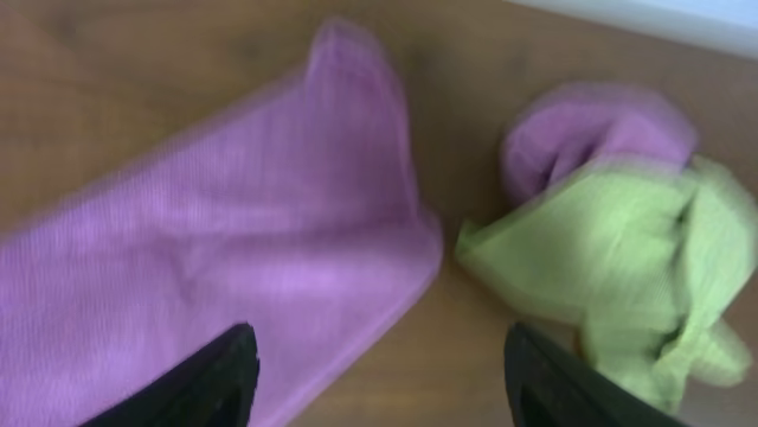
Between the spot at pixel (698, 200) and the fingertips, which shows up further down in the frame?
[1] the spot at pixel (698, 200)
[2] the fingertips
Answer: 2
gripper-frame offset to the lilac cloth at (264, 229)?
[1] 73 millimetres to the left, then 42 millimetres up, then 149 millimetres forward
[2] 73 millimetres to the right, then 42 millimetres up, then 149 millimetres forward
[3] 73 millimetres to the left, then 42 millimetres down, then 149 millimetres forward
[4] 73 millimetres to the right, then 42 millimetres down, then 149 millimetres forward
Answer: 3
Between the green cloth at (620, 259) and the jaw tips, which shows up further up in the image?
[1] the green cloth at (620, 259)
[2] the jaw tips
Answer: 1
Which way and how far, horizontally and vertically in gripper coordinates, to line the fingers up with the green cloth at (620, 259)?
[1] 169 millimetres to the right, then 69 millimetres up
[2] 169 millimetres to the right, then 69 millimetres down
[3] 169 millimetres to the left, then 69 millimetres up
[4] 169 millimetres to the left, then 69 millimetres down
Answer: 2
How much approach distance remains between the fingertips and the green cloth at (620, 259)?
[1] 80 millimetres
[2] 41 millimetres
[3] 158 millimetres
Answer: 3
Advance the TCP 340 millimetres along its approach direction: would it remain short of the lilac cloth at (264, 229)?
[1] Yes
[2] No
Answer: 2
